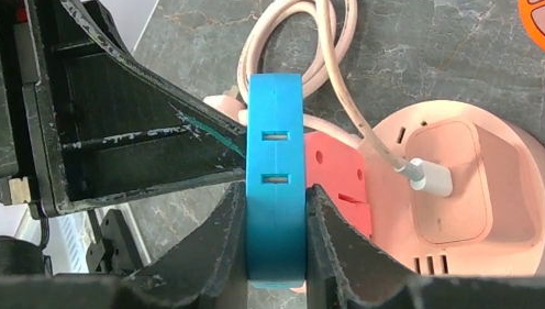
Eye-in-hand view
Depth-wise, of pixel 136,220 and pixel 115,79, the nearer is pixel 115,79.
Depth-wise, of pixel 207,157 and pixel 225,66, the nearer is pixel 207,157.
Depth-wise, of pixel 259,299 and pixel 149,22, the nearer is pixel 259,299.
